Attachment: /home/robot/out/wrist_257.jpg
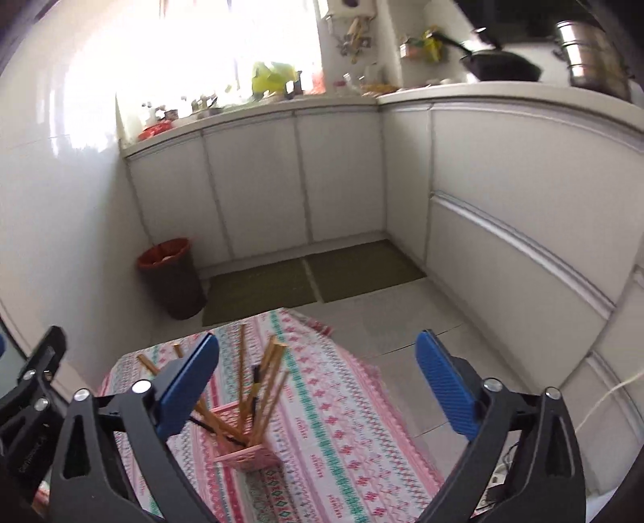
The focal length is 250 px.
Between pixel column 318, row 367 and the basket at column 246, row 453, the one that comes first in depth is the basket at column 246, row 453.
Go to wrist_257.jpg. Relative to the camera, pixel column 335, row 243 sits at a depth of 50.2 inches.
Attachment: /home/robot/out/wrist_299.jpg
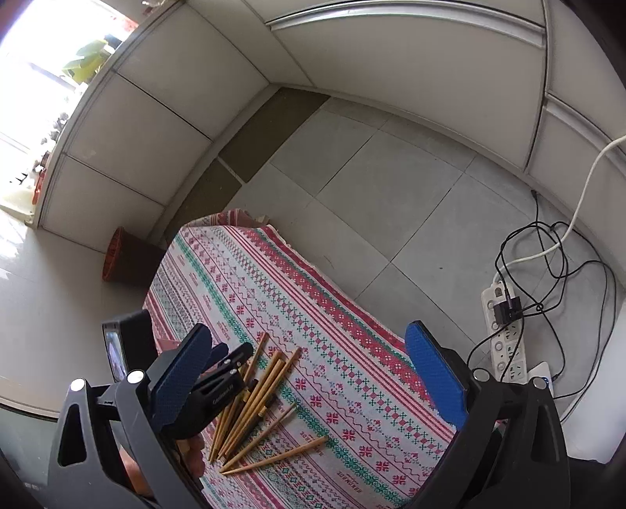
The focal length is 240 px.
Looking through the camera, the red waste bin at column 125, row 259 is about 31.4 inches away.
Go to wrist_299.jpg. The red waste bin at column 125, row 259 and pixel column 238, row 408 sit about 33.9 inches from each other.
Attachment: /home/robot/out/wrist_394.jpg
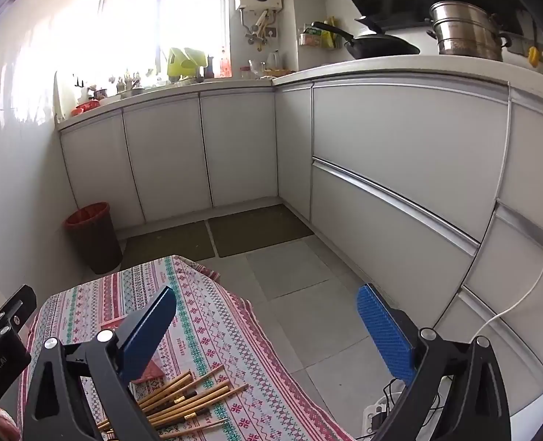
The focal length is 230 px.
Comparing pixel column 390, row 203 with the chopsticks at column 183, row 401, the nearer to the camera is the chopsticks at column 183, row 401.
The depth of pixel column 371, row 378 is 18.5 inches.
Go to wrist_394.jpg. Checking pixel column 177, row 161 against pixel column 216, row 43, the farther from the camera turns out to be pixel column 216, row 43.
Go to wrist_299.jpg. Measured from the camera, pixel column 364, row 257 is 21.7 inches away.
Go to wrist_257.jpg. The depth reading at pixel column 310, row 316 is 36.4 inches.
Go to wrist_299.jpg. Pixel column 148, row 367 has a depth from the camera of 5.2 inches.
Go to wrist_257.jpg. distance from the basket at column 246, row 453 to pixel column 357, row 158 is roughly 44.6 inches
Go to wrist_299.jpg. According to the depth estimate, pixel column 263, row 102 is 39.4 inches from the camera.
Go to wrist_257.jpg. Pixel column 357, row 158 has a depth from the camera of 41.7 inches.
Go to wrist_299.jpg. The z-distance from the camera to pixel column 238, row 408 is 11.5 inches.
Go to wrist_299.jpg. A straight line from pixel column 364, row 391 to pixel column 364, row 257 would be 14.4 inches long.
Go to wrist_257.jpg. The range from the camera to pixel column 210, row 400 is 14.7 inches.
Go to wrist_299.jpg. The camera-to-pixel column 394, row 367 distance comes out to 8.6 inches.
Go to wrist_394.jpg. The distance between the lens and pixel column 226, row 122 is 42.1 inches.
